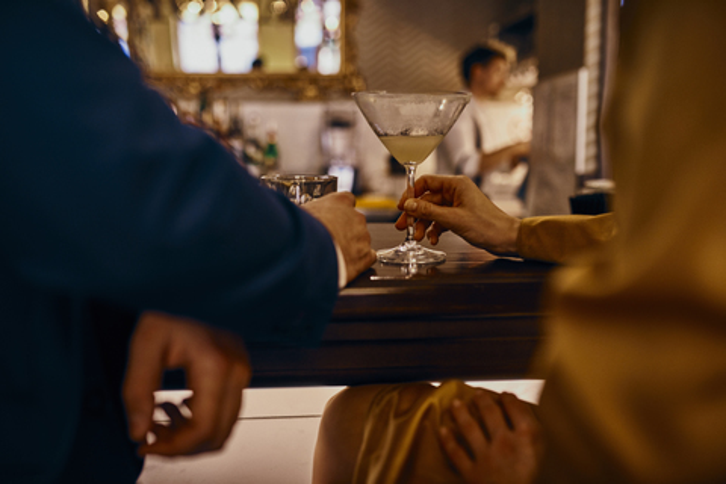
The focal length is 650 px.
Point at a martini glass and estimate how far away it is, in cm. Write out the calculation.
Pixel: (410, 147)
Opposite edges: (410, 93), (410, 265)
Size in the image = 265 - 93 = 172 px
Physical size ≈ 17.0 cm
Depth = focal length * physical size / size in the image = 650 * 17.0 / 172 = 64.2 cm
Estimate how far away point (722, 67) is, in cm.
32.3
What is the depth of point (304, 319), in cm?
45.3
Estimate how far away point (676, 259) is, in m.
0.325
